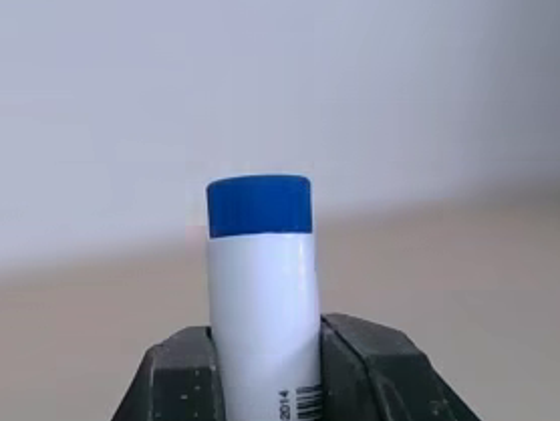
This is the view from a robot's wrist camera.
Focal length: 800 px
Prompt: Which of point [246, 335] and point [484, 131] is the camera farther from?
Response: Point [484, 131]

Prompt: Please verify whether the lens is less than 20 centimeters from point [325, 329].
Response: Yes

Prompt: Say the depth of point [250, 291]. [cm] A rough figure will do.
Response: ~9 centimeters

Prompt: I'd like to know the distance between point [484, 131] and point [250, 291]. [cm] A rough figure will do.
Response: ~81 centimeters

Prompt: What is the depth value of point [371, 345], in cm? A rough figure will do.
Response: ~8 centimeters

Prompt: please estimate depth for point [299, 391]
[cm] A rough figure will do.
Response: ~9 centimeters

Prompt: Between point [246, 335] and point [325, 329], how far is it, in cm? A rough figure will do.
Response: ~1 centimeter

